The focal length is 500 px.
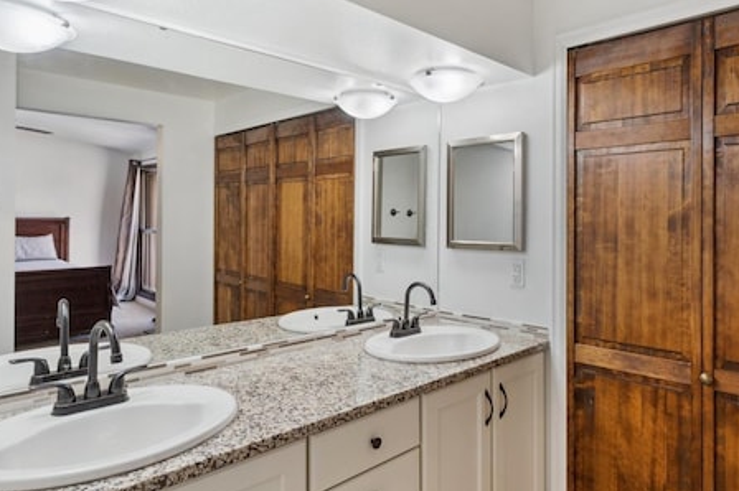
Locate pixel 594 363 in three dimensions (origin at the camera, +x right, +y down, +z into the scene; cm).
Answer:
(88, 46, 189)

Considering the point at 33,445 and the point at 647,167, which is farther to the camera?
the point at 647,167

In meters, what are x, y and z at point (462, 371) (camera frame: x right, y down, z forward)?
(0.32, 0.42, 1.66)

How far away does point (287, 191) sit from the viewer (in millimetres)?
1992

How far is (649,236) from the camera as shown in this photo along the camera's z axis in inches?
68.0

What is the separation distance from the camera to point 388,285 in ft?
7.56

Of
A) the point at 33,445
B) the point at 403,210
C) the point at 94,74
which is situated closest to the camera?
the point at 33,445

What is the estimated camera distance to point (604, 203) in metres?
1.84

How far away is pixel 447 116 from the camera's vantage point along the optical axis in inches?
91.5

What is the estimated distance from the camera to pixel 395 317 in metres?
2.28

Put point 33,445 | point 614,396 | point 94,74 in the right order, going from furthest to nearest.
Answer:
point 614,396
point 94,74
point 33,445

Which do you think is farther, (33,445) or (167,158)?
(167,158)

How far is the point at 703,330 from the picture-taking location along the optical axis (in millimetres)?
1599

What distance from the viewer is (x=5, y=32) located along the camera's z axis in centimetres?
129

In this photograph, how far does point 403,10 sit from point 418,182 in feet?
3.25

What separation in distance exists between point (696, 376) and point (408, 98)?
165 cm

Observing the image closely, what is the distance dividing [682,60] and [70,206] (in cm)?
199

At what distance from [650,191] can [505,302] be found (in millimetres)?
761

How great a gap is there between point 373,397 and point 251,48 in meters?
1.21

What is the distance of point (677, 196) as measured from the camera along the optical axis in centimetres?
166

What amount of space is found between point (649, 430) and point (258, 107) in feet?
6.09

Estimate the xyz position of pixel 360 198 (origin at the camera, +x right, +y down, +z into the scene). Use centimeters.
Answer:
(-3, -21, 219)

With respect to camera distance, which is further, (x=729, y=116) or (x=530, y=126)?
(x=530, y=126)
